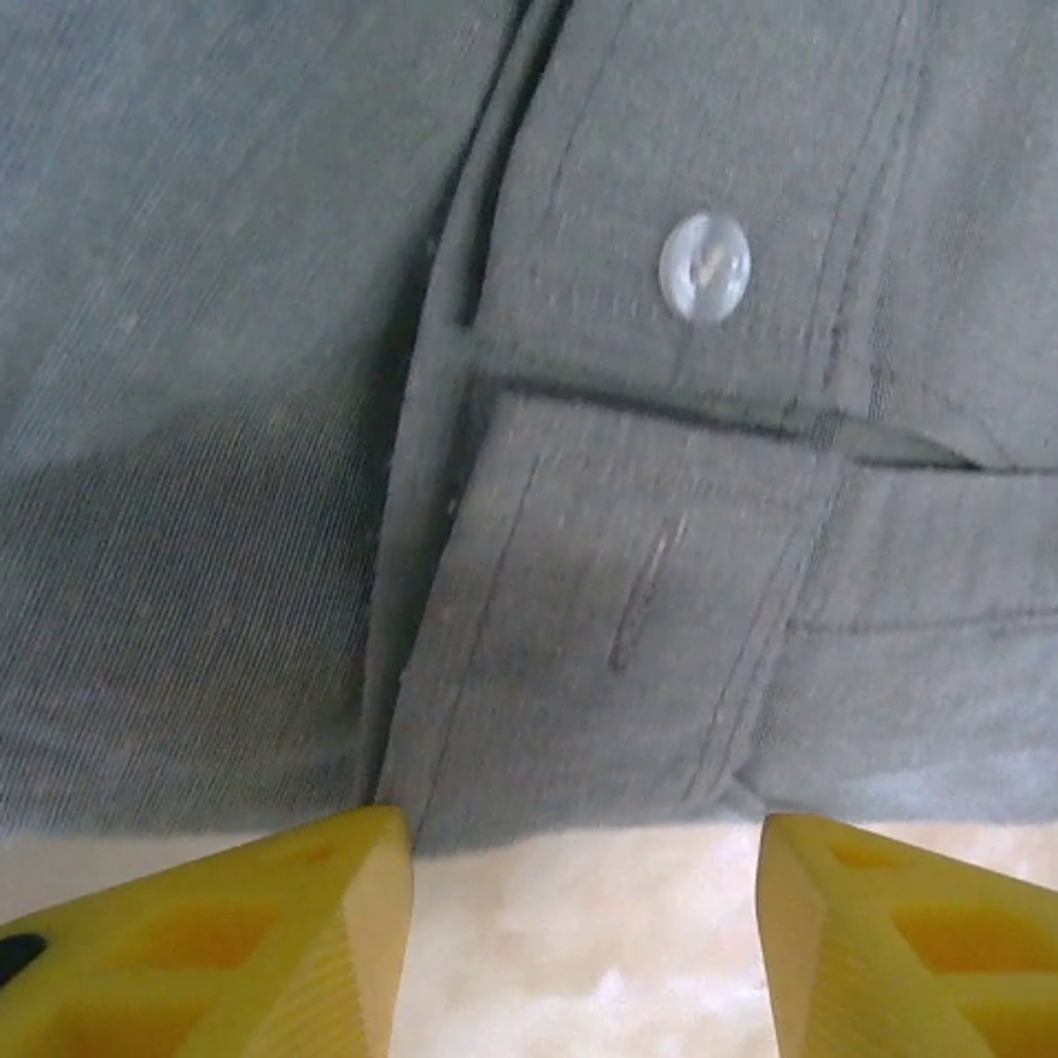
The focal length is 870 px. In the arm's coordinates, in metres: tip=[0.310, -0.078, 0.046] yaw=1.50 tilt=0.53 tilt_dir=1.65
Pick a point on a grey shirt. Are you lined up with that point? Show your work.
Grey shirt: pixel (325, 483)
Where the gripper would land: (517, 769)
Error right in the image ≈ -0.018 m
Error up in the image ≈ 0.038 m
Image right, in the arm's axes = (cos(yaw), sin(yaw)) = (cos(1.50), sin(1.50)) = (0.071, 0.997)
Image up, in the arm's axes = (-sin(yaw), cos(yaw)) = (-0.997, 0.071)
Move = error right × image right + error up × image up = -0.018 × (0.071, 0.997) + 0.038 × (-0.997, 0.071) = (-0.039, -0.015) m
New position = tip + move = (0.310, -0.078) + (-0.039, -0.015) = (0.271, -0.093) m
Distance to move = √((-0.039)² + (-0.015)²) = 0.042 m
Lined up (within 0.02 m)? 0.042 ≥ 0.02, so no
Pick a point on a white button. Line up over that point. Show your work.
White button: pixel (704, 270)
Where the gripper would land: (517, 769)
Error right in the image ≈ 0.025 m
Error up in the image ≈ 0.059 m
Image right, in the arm's axes = (cos(yaw), sin(yaw)) = (cos(1.50), sin(1.50)) = (0.071, 0.997)
Image up, in the arm's axes = (-sin(yaw), cos(yaw)) = (-0.997, 0.071)
Move = error right × image right + error up × image up = 0.025 × (0.071, 0.997) + 0.059 × (-0.997, 0.071) = (-0.057, 0.029) m
New position = tip + move = (0.310, -0.078) + (-0.057, 0.029) = (0.253, -0.049) m
Distance to move = √((-0.057)² + 0.029²) = 0.064 m
Lined up to begin with (within 0.02 m)? 0.064 ≥ 0.02, so no
